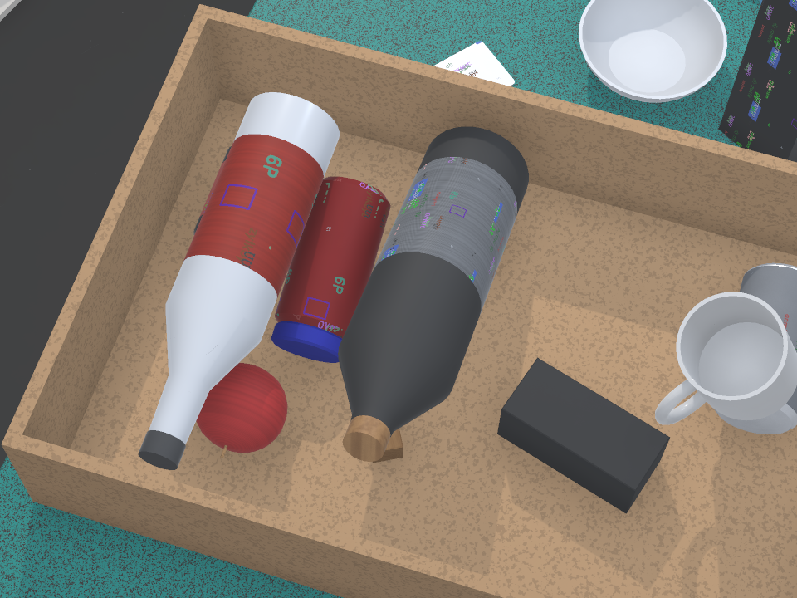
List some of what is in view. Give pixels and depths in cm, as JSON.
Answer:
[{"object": "mug", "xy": [732, 360], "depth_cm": 125.2}, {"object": "bowl", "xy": [652, 46], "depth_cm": 146.5}]

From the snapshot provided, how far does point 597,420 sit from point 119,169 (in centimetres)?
139.8

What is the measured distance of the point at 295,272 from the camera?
129.1 centimetres

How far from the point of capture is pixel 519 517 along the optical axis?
1.268 m

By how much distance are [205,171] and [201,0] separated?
1293mm

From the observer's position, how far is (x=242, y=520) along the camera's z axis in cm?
114.8

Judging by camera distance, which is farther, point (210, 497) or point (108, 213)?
point (108, 213)

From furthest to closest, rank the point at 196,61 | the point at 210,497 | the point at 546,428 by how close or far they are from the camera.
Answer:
the point at 196,61 → the point at 546,428 → the point at 210,497

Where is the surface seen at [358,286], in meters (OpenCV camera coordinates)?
(-0.031, -0.009, 1.292)

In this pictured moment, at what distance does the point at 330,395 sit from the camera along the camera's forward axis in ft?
4.304

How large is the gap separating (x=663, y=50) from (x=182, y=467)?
563 mm

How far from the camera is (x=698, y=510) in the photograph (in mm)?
1272

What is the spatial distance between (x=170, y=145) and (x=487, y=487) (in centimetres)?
37.2

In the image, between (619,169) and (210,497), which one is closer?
(210,497)

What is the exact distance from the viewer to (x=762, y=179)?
4.235 feet

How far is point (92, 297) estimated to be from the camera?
4.067 ft

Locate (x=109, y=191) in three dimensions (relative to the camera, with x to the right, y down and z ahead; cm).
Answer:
(-43.3, -16.1, 247.5)

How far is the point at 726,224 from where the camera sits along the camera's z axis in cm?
136.4
